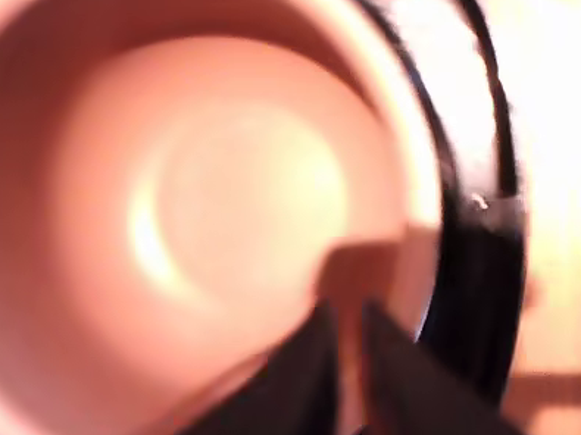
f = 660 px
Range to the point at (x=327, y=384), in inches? 4.4 in.
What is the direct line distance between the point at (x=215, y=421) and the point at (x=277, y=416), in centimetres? 0.8 cm.
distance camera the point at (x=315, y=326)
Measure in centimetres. 11.8 cm.
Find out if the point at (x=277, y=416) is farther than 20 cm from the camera No.
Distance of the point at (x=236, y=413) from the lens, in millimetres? 91 mm.
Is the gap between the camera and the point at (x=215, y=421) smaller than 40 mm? No.
